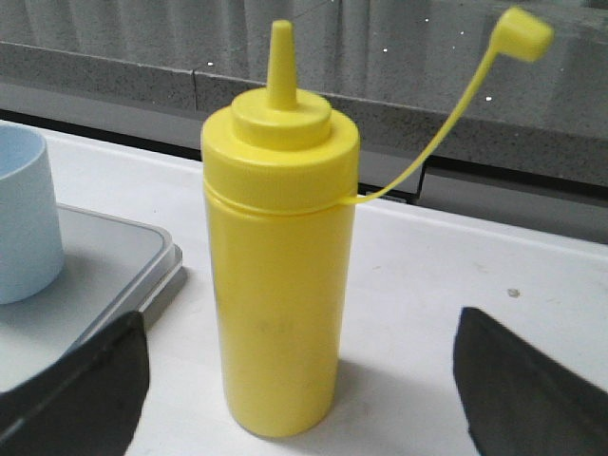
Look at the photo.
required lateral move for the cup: left
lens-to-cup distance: 250 millimetres
